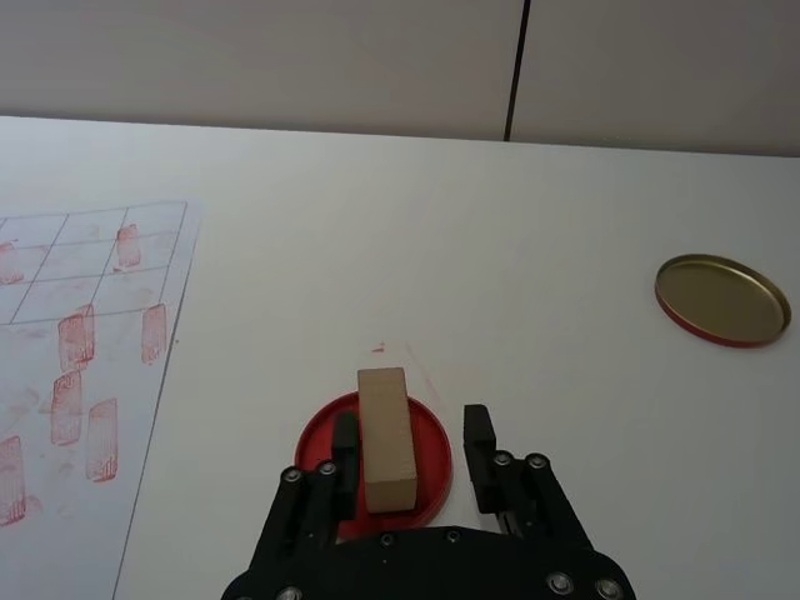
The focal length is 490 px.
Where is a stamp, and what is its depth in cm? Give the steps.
Pixel: (386, 438)
Endpoints: (383, 369), (392, 511)
Size in pixels = √((392 - 383)² + (511 - 369)²) = 142 px
Actual size ≈ 5.3 cm
Depth = focal length · actual size / size in pixels = 490 · 5.3 / 142 = 18.3 cm
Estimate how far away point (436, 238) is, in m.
0.304
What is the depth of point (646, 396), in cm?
23.5
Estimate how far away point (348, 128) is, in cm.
38.5
